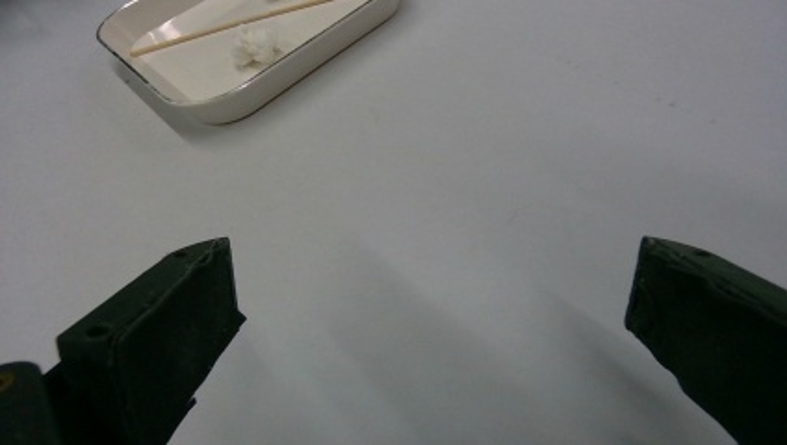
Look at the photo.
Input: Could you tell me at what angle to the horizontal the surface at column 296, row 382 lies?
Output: 0°
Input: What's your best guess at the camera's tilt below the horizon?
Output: 53°
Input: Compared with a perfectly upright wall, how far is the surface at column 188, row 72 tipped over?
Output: 89°
